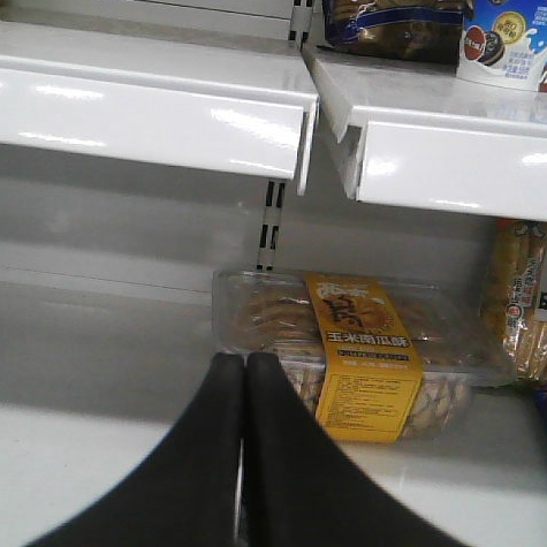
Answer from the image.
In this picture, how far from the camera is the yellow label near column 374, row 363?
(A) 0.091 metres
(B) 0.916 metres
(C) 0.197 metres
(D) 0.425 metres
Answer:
(D)
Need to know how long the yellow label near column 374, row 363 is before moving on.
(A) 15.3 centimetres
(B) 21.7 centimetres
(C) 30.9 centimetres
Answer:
(A)
